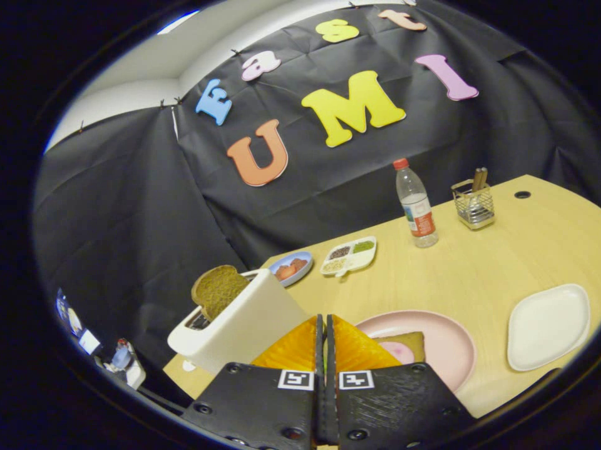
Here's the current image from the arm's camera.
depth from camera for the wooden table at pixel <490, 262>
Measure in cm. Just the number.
23.8
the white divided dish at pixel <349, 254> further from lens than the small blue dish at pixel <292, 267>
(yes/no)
No
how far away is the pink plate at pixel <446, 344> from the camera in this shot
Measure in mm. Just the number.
159
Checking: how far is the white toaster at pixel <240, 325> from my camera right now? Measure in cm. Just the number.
20.7
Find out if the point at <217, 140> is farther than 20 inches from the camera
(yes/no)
Yes
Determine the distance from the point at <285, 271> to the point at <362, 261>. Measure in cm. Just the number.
26.7
